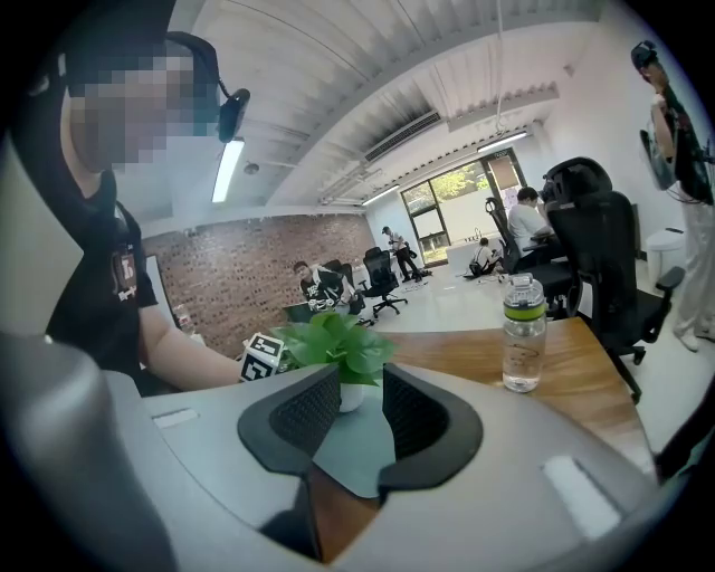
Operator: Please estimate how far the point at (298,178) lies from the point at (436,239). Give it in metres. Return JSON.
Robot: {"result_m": 3.97}
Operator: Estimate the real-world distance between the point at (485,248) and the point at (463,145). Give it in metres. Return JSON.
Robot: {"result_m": 2.88}
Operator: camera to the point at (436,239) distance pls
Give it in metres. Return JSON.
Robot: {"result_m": 4.68}
